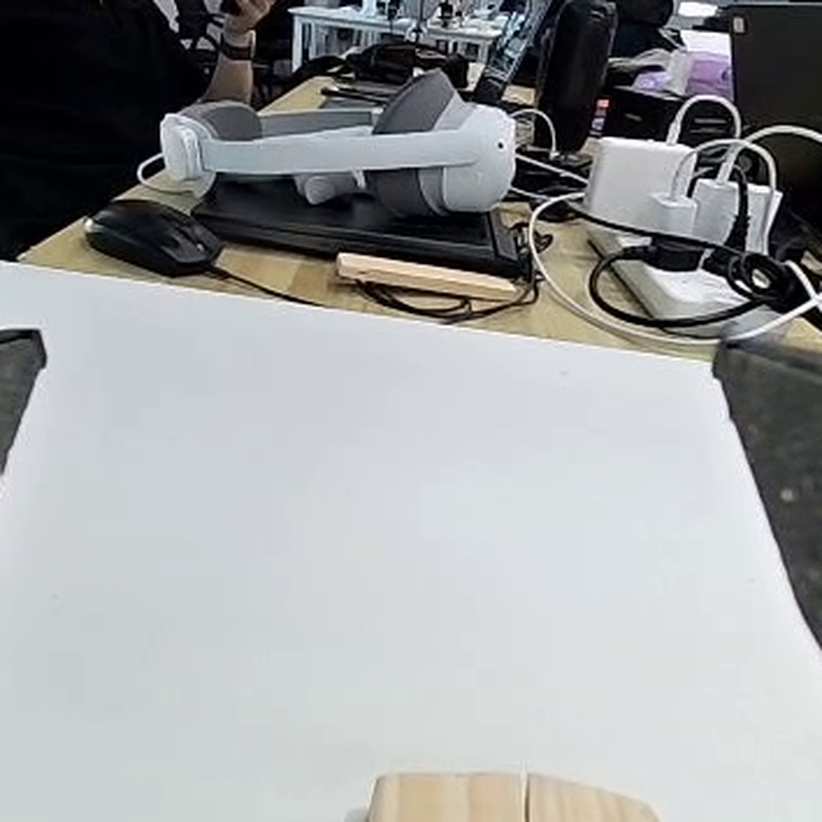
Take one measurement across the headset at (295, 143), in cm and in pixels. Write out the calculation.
Actual size ≈ 28.0 cm
Endpoints: (163, 143), (514, 143)
Apparent size = 514 - 163 = 351 px
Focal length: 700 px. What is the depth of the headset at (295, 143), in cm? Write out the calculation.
Depth = focal length × actual size / apparent size = 700 × 28.0 / 351 = 55.8 cm
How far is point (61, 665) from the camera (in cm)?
22.0
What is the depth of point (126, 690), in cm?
21.4
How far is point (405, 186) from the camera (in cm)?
55.2
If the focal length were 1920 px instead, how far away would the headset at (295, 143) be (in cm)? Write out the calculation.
Depth = focal length × actual size / apparent size = 1920 × 28.0 / 351 = 153.2 cm
